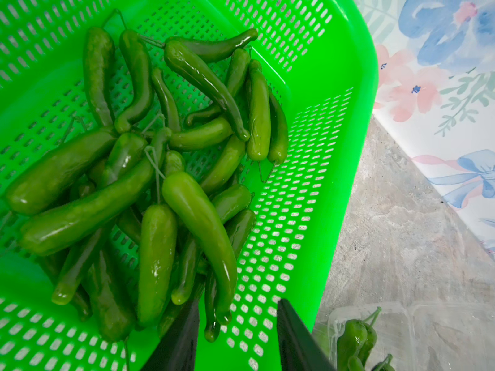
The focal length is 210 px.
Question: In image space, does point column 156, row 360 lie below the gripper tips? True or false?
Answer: True.

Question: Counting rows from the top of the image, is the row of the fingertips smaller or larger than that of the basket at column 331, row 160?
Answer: Larger.

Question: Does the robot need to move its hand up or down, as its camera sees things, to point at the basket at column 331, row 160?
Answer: Up.

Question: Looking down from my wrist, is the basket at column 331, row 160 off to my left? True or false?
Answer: False.

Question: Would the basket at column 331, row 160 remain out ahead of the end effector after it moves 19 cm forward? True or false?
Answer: False.

